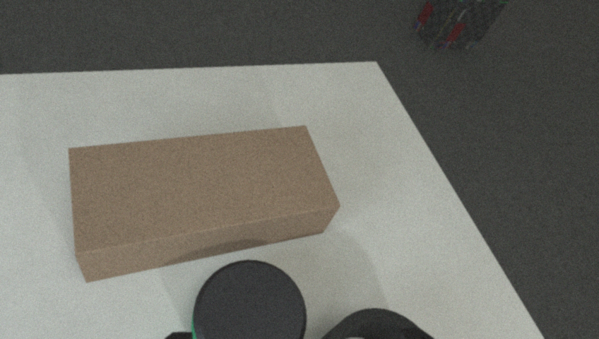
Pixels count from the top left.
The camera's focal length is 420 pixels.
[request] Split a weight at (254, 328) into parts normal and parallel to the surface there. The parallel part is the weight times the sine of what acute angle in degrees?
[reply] 0 deg
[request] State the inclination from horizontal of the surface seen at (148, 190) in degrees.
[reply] 0 deg
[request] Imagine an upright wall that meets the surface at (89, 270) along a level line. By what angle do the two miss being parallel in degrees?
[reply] 0 deg
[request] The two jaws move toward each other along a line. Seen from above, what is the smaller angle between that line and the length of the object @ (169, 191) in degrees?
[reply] 18 deg
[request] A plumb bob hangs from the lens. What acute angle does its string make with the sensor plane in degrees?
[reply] 51 deg
